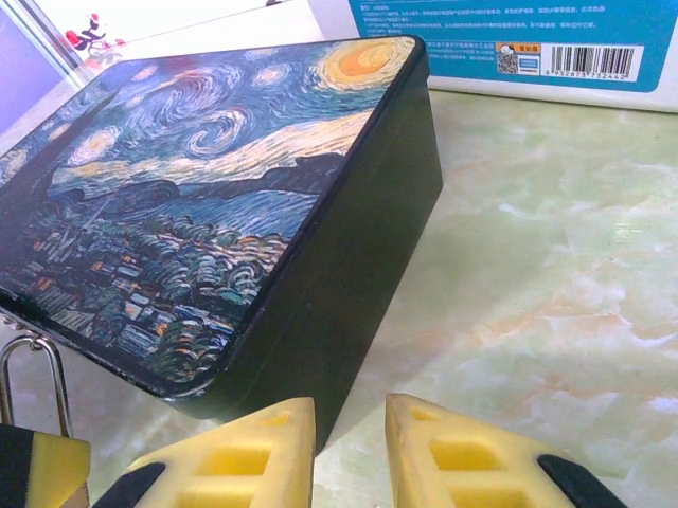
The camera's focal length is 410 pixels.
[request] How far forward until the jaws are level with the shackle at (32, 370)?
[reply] 13 centimetres
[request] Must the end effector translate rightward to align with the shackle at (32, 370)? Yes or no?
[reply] no
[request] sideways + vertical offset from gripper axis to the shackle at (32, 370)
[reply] left 19 centimetres, then down 10 centimetres
